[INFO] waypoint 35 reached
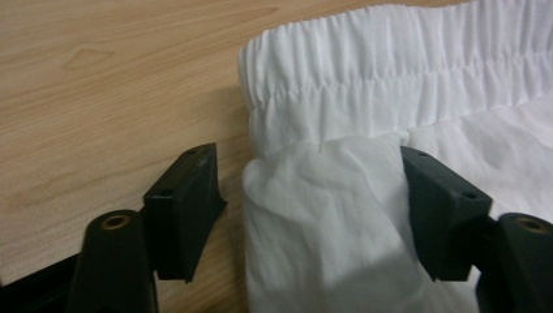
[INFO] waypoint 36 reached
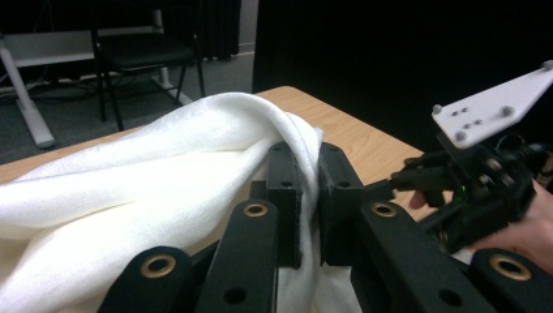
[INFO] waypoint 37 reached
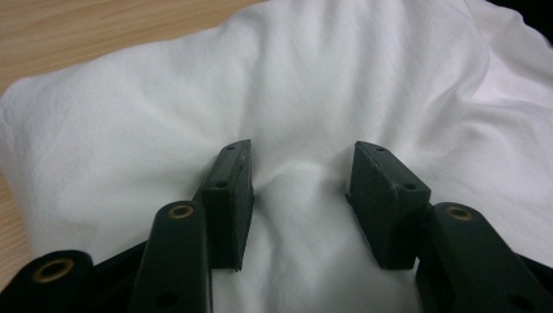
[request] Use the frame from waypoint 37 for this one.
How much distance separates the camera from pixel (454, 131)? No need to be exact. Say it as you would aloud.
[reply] Fifteen centimetres
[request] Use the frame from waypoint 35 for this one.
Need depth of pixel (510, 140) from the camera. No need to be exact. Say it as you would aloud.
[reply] Eleven centimetres
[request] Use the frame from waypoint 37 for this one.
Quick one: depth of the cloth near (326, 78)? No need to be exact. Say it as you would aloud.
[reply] Thirteen centimetres
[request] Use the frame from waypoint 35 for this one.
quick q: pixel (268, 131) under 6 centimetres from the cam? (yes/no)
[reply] No
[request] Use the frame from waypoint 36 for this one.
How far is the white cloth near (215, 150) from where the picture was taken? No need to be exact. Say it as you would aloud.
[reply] Thirteen centimetres
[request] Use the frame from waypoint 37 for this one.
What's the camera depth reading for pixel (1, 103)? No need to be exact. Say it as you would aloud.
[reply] Ten centimetres
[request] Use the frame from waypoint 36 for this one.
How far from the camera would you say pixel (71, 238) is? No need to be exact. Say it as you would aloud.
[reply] Ten centimetres
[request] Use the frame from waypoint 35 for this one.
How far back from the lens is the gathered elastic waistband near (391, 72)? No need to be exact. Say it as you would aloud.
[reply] Ten centimetres
